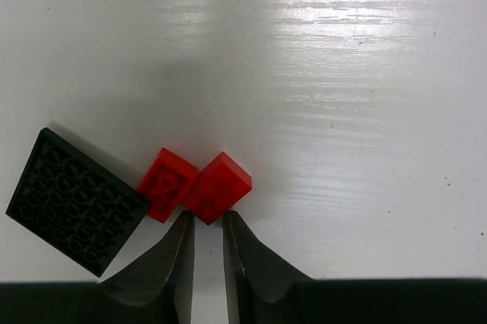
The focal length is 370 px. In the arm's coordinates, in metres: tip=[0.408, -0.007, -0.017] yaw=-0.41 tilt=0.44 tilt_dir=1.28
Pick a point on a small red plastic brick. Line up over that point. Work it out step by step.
Small red plastic brick: at (169, 178)
Going straight down, the gripper lands at: (208, 217)
Error right in the image: about -0.013 m
Error up in the image: about 0.022 m
Image right, in the arm's axes = (cos(yaw), sin(yaw)) = (cos(-0.41), sin(-0.41)) = (0.917, -0.399)
Image up, in the arm's axes = (-sin(yaw), cos(yaw)) = (0.399, 0.917)
Move = error right * image right + error up * image up = -0.013 * (0.917, -0.399) + 0.022 * (0.399, 0.917) = (-0.003, 0.025) m
Goal = tip + move = (0.408, -0.007) + (-0.003, 0.025) = (0.405, 0.018) m
Distance to move = sqrt((-0.003)^2 + 0.025^2) = 0.025 m
Lined up before moving (within 0.02 m)? 0.025 >= 0.02, so no
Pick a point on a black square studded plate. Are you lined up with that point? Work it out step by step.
Black square studded plate: at (71, 202)
Going straight down, the gripper lands at: (208, 217)
Error right in the image: about -0.053 m
Error up in the image: about 0.010 m
Image right, in the arm's axes = (cos(yaw), sin(yaw)) = (cos(-0.41), sin(-0.41)) = (0.917, -0.399)
Image up, in the arm's axes = (-sin(yaw), cos(yaw)) = (0.399, 0.917)
Move = error right * image right + error up * image up = -0.053 * (0.917, -0.399) + 0.010 * (0.399, 0.917) = (-0.045, 0.030) m
Goal = tip + move = (0.408, -0.007) + (-0.045, 0.030) = (0.363, 0.023) m
Distance to move = sqrt((-0.045)^2 + 0.030^2) = 0.054 m
Lined up (within 0.02 m)? 0.054 >= 0.02, so no
